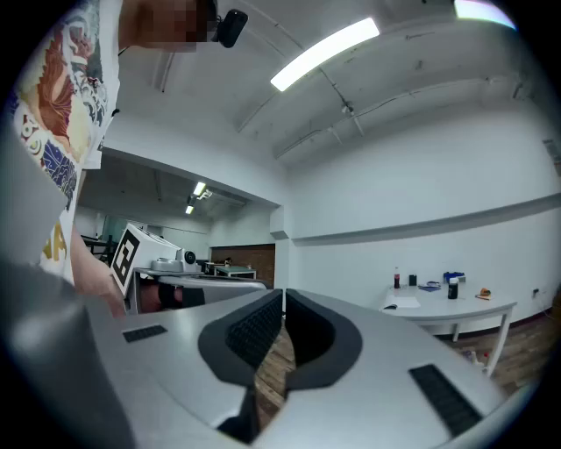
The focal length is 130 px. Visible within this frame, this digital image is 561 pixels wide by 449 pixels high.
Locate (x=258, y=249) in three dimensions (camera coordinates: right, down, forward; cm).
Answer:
(-67.1, 69.2, 366.0)

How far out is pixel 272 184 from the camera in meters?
2.580

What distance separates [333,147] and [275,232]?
6.613ft

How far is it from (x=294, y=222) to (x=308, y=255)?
0.709 meters

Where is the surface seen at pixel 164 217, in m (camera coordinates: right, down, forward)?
(-5.784, -0.353, 5.232)

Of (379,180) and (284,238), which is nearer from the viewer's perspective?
(379,180)

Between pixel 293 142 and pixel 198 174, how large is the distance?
190.2 cm

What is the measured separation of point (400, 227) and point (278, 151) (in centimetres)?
261.4

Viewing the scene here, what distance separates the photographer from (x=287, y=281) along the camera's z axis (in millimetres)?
2394

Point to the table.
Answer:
(456,309)

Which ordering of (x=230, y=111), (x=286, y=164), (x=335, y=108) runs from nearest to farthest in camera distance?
(x=335, y=108) < (x=230, y=111) < (x=286, y=164)

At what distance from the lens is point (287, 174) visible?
116.56 inches

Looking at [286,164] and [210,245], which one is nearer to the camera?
[286,164]

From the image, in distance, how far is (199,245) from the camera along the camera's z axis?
6165mm

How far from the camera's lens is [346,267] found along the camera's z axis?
1.856 m

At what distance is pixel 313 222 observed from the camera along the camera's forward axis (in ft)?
7.439

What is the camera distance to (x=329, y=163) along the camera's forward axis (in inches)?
87.23

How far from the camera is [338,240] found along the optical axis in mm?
2032

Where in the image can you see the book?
[401, 303]
